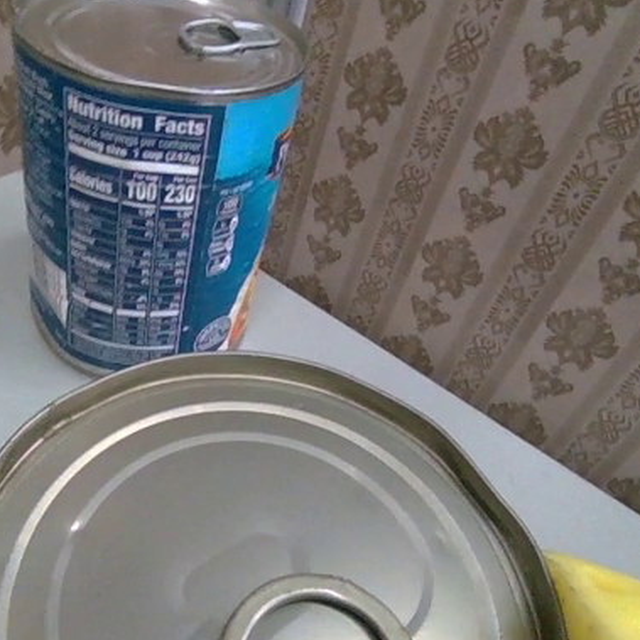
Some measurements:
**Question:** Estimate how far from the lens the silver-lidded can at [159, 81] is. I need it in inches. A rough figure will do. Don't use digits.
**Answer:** six inches

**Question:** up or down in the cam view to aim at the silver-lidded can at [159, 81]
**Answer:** up

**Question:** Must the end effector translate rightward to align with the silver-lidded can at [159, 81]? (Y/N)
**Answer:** N

